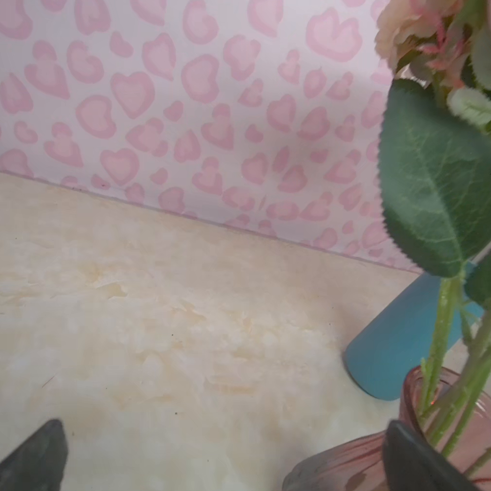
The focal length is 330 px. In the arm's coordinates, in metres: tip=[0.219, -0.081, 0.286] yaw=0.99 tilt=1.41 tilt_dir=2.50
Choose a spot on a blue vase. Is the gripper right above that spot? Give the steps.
Blue vase: at (387, 350)
Spot straight below the gripper: below the picture
Offset right in the picture ≈ 0.319 m
Offset up in the picture ≈ 0.241 m
Picture right, in the arm's axes = (cos(yaw), sin(yaw)) = (cos(0.99), sin(0.99)) = (0.549, 0.836)
Picture up, in the arm's axes = (-sin(yaw), cos(yaw)) = (-0.836, 0.549)
Move = offset right × picture right + offset up × picture up = 0.319 × (0.549, 0.836) + 0.241 × (-0.836, 0.549) = (-0.026, 0.399) m
Goal = tip + move = (0.219, -0.081) + (-0.026, 0.399) = (0.193, 0.318) m
Length of the move = √((-0.026)² + 0.399²) = 0.400 m
Lined up (within 0.02 m)? 0.400 ≥ 0.02, so no
